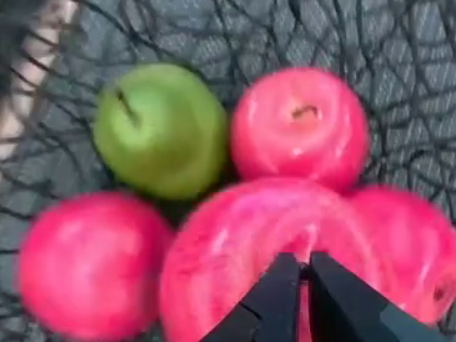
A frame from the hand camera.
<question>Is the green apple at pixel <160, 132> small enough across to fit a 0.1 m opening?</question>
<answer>yes</answer>
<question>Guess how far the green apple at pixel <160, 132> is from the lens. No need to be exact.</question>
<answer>approx. 0.20 m</answer>
